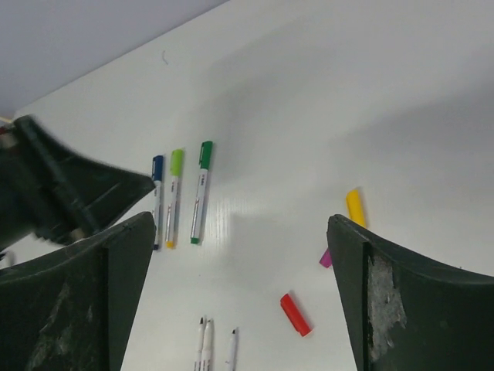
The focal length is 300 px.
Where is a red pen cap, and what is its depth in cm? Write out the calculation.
Pixel: (294, 314)
Edge pixels: (283, 297), (306, 334)
Size in pixels = sqrt((306 - 283)**2 + (334 - 297)**2) = 44 px
Physical size ~ 4.1 cm
Depth = focal length * physical size / size in pixels = 300 * 4.1 / 44 = 28.0 cm
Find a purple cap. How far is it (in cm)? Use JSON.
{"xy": [323, 260], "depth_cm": 30.7}
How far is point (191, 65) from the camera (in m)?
0.491
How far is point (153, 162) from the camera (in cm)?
45.3
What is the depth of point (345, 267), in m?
0.122
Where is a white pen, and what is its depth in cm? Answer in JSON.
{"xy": [232, 352], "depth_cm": 32.4}
